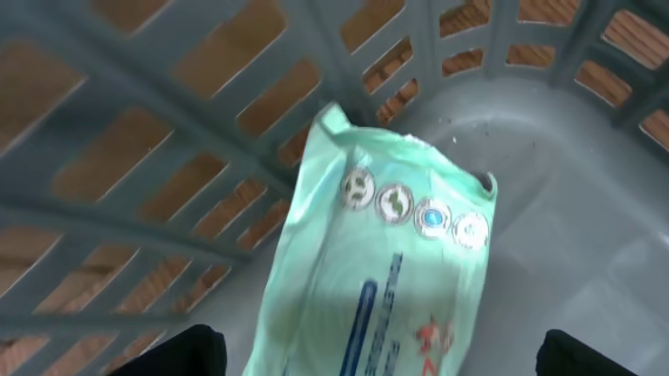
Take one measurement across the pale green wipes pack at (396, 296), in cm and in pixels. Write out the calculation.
Physical size: about 7.3 cm
Opposite edges: (274, 261), (474, 319)
Size in the image = sqrt((474 - 274)^2 + (319 - 261)^2) = 208 px
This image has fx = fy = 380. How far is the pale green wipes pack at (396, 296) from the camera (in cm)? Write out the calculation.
Distance = focal length * physical size / size in the image = 380 * 7.3 / 208 = 13.3 cm
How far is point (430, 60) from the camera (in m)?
0.133
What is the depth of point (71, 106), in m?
0.068
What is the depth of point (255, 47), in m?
0.086
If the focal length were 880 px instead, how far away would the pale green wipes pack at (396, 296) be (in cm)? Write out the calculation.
Distance = focal length * physical size / size in the image = 880 * 7.3 / 208 = 30.9 cm
